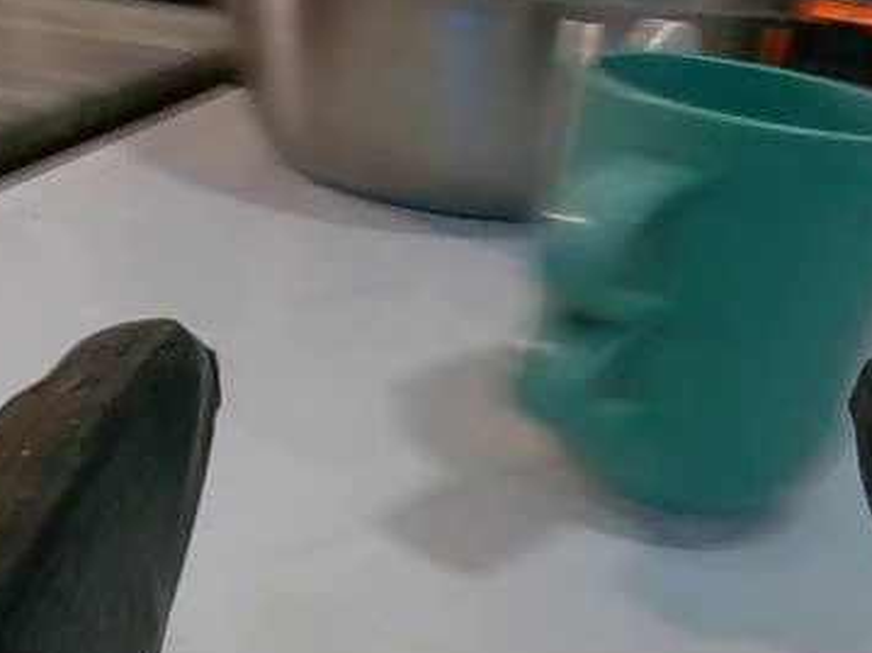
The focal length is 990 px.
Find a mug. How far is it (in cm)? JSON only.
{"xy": [739, 200], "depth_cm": 18.9}
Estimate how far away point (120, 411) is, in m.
0.08
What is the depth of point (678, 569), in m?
0.21
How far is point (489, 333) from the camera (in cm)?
30.8
